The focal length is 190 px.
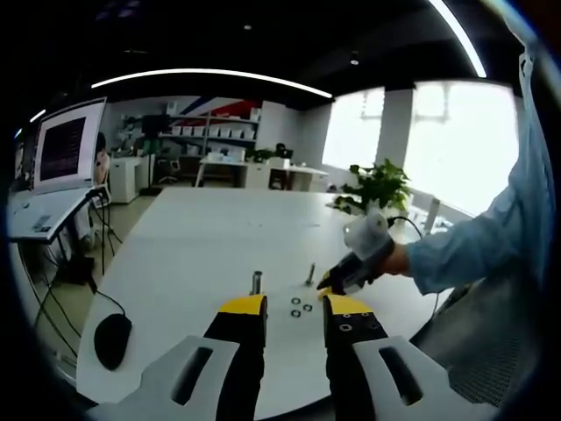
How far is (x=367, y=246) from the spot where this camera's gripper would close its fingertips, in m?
0.194

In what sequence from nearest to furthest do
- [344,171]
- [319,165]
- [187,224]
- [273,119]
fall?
[187,224]
[344,171]
[319,165]
[273,119]

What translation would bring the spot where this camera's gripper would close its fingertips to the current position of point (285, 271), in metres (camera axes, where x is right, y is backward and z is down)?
(-0.015, -0.326, 0.096)

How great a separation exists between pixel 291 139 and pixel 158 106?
4588 mm

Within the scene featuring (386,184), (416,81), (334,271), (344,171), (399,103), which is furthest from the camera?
(344,171)

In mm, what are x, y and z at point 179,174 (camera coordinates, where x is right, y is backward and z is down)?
(-3114, -4332, -1076)

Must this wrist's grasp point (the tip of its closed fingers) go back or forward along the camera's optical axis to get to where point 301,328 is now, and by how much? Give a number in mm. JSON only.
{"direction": "forward", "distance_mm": 163}

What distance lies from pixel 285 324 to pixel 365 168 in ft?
3.348

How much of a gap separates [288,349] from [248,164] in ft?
10.125

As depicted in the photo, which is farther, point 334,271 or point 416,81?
point 416,81

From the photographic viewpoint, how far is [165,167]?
4.037m

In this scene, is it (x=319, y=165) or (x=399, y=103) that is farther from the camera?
(x=319, y=165)

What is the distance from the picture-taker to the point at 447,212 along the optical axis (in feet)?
5.879

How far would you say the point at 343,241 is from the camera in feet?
2.201

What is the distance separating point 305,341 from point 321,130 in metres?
5.077

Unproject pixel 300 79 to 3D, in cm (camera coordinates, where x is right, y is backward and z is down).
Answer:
(19.3, -374.7, -333.8)

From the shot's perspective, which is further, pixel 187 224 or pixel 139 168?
pixel 139 168

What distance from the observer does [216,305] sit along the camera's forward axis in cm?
30.1

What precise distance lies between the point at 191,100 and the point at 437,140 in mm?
6223

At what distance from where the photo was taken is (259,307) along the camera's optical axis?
0.301ft

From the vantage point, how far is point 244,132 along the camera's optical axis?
512.0 centimetres

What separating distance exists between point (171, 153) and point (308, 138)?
163.67 inches

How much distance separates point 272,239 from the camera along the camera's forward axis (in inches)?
24.03

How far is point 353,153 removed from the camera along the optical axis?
3594 millimetres

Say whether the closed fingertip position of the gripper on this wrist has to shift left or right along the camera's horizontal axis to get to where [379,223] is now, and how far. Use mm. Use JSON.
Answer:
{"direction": "right", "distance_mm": 135}

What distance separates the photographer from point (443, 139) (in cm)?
176.0

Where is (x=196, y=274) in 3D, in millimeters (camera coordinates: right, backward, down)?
(-219, -367, 141)
